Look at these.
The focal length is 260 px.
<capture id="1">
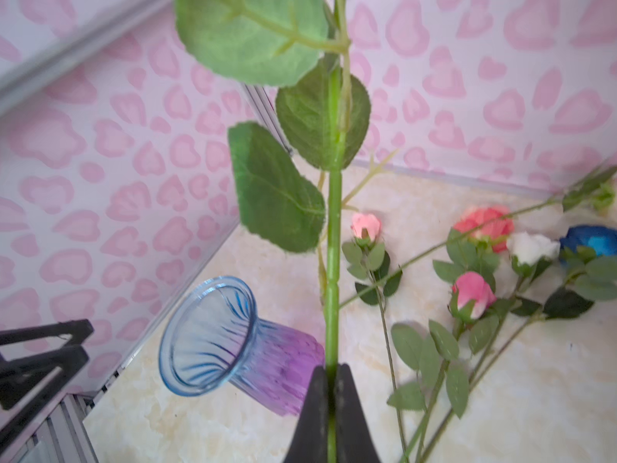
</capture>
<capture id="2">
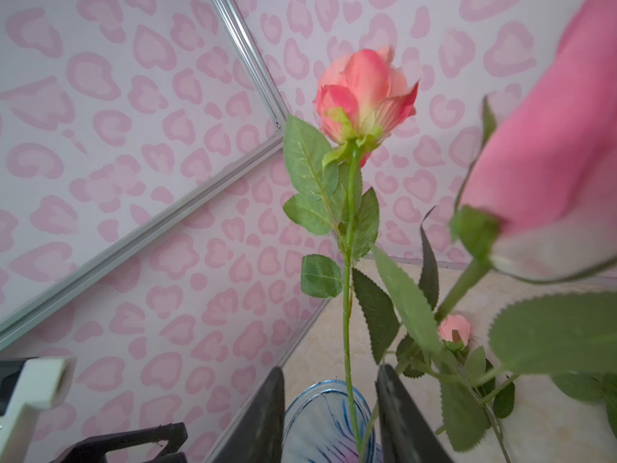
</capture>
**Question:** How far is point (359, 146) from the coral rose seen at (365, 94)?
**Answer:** 33 mm

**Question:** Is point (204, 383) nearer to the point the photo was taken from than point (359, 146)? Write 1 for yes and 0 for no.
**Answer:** 0

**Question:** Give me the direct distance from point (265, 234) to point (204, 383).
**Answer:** 339 mm

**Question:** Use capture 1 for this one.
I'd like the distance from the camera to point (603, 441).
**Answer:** 243 mm

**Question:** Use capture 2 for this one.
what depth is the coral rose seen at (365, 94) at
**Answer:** 178 mm

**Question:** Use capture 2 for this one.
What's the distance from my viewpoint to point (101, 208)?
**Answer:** 482 mm

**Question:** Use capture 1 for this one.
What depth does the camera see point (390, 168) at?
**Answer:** 585 mm

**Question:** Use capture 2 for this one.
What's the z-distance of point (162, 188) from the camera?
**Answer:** 536 mm

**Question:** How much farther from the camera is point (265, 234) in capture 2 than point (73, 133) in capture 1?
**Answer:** 197 mm

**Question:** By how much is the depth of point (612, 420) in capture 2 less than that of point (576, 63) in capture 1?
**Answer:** 43 mm

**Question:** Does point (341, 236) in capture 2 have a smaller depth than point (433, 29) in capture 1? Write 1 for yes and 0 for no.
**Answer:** 1

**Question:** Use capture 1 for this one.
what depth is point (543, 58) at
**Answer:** 311 mm

